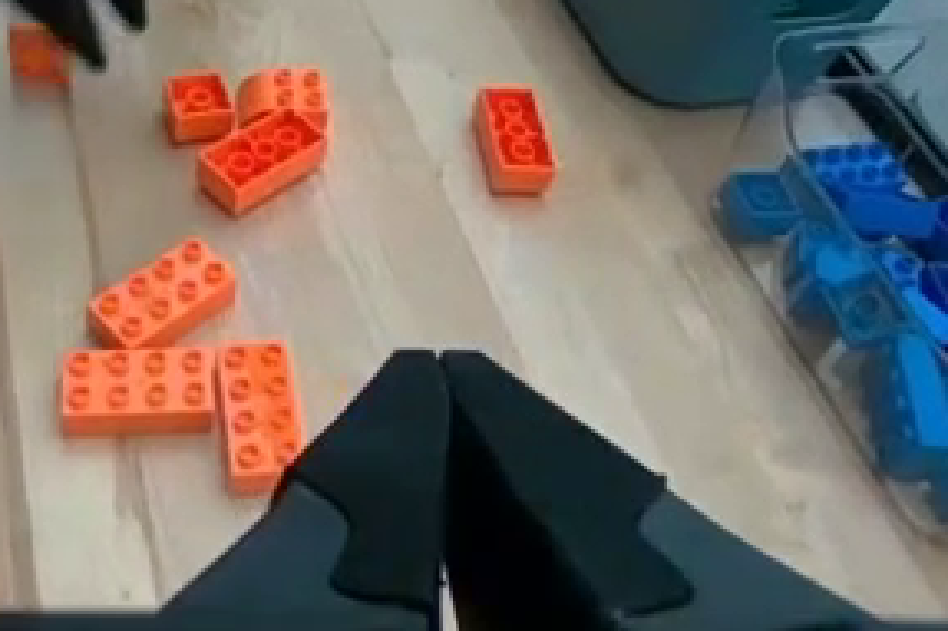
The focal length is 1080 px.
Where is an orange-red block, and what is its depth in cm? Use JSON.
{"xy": [507, 110], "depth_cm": 60.6}
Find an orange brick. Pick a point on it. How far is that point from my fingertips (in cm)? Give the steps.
Where the fingertips would meet: pixel (451, 382), depth ≈ 10.9 cm
Orange brick: pixel (176, 292), depth ≈ 49.2 cm
Forward = object depth - fingertip depth = 49.2 - 10.9 = 38.3 cm
Right of the fingertips ≈ -8.8 cm
Down from the fingertips ≈ 2.4 cm
Straight-line distance = √(forward² + right² + down²) = √(38.3² + (-8.8)² + 2.4²) = 39.4 cm
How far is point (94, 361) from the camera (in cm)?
46.3
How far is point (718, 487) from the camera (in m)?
0.49
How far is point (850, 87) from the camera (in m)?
0.69
